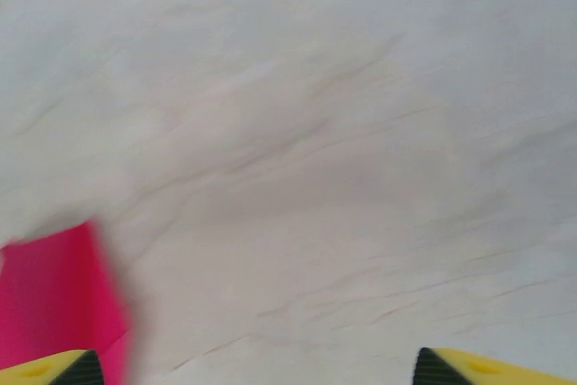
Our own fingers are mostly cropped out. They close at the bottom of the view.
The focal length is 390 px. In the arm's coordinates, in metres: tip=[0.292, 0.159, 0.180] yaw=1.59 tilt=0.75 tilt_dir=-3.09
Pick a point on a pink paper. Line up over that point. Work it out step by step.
Pink paper: at (54, 302)
Where the gripper would land: (267, 348)
Error right in the image ≈ -0.146 m
Error up in the image ≈ 0.033 m
Image right, in the arm's axes = (cos(yaw), sin(yaw)) = (cos(1.59), sin(1.59)) = (-0.019, 1.000)
Image up, in the arm's axes = (-sin(yaw), cos(yaw)) = (-1.000, -0.019)
Move = error right * image right + error up * image up = -0.146 * (-0.019, 1.000) + 0.033 * (-1.000, -0.019) = (-0.030, -0.147) m
New position = tip + move = (0.292, 0.159) + (-0.030, -0.147) = (0.262, 0.012) m
Length of the move = sqrt((-0.030)^2 + (-0.147)^2) = 0.150 m
Already lined up (within 0.02 m)? 0.150 >= 0.02, so no
